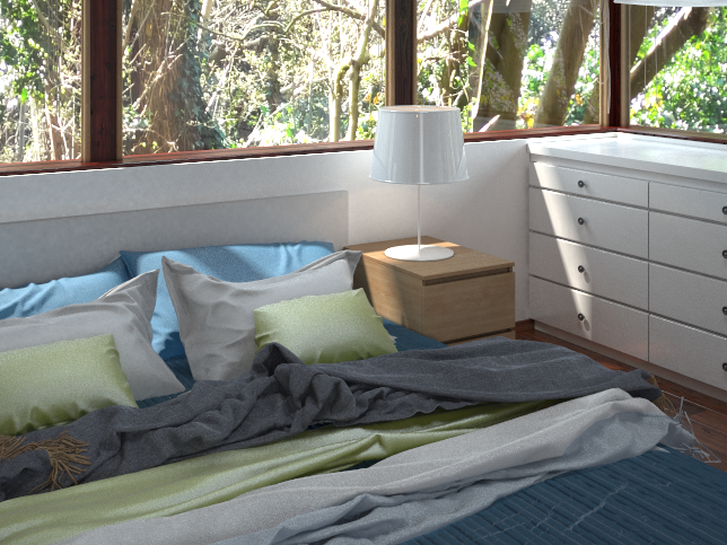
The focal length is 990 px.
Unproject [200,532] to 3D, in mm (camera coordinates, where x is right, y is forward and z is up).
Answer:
(-342, 2266, -528)

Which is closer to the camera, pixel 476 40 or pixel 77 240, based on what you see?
pixel 77 240

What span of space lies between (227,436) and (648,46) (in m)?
3.21

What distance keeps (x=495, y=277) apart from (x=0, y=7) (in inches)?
82.4

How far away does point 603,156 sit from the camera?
4.24 meters

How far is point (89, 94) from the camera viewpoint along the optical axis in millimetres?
3675

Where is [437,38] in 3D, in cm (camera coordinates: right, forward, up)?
(34, 444, 106)

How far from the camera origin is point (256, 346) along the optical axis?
10.8 ft

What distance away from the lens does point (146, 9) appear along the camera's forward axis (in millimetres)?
3726

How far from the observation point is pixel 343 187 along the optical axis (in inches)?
165

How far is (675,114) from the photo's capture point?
4.76 metres

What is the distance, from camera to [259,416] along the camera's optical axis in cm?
271

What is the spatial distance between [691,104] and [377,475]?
2931 millimetres

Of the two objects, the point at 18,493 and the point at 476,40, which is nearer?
the point at 18,493

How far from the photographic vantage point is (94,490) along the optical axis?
2.40 meters

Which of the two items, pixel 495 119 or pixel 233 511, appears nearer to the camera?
pixel 233 511

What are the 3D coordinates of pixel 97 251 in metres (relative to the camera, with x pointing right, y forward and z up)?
(-0.96, 3.67, 0.08)

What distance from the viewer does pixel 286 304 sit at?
133 inches

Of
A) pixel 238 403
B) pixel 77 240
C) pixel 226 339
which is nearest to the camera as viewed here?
pixel 238 403

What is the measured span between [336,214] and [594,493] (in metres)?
1.90

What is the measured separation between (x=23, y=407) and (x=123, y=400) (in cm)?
27

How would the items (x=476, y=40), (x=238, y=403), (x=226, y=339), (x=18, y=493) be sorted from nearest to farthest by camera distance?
(x=18, y=493)
(x=238, y=403)
(x=226, y=339)
(x=476, y=40)

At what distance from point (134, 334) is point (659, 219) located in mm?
2112
